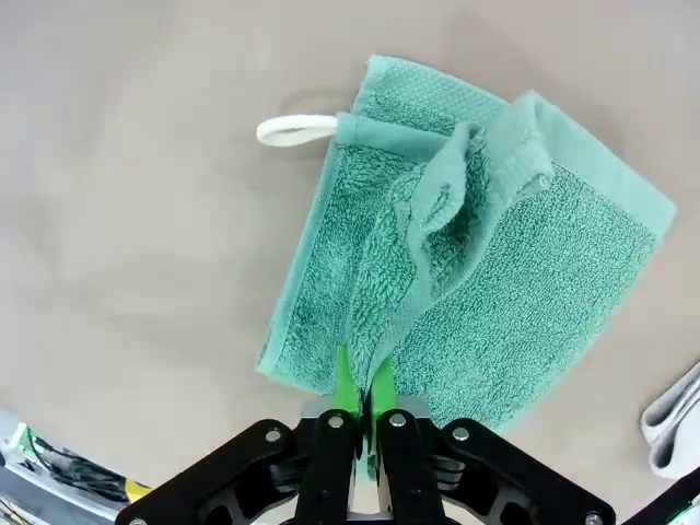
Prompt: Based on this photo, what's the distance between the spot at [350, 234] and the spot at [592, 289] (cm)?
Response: Roughly 12.5 cm

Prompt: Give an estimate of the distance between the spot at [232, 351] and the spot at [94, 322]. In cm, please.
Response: Roughly 9.9 cm

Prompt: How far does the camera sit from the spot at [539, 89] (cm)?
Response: Roughly 15.6 cm

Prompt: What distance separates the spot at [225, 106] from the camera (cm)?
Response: Roughly 16.2 cm

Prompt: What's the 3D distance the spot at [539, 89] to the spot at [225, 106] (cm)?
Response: Roughly 14.3 cm

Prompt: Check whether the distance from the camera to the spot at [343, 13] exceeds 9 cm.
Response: Yes

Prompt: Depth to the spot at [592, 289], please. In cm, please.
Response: Roughly 17.6 cm

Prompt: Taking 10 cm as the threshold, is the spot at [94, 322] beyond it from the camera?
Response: Yes

